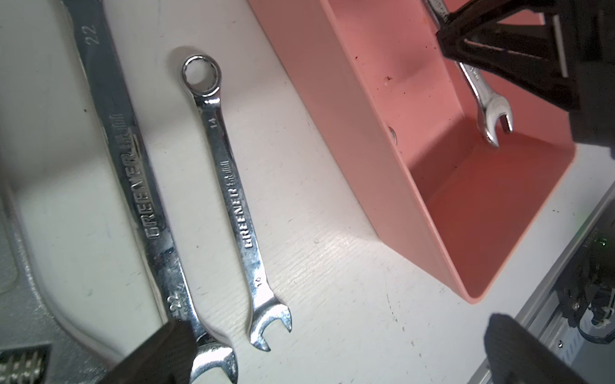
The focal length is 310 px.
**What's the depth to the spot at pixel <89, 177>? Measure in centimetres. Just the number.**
16.8

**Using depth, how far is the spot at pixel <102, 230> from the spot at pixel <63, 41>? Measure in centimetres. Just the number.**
8.9

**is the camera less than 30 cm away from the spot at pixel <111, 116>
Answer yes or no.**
yes

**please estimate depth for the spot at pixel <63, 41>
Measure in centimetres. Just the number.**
15.6

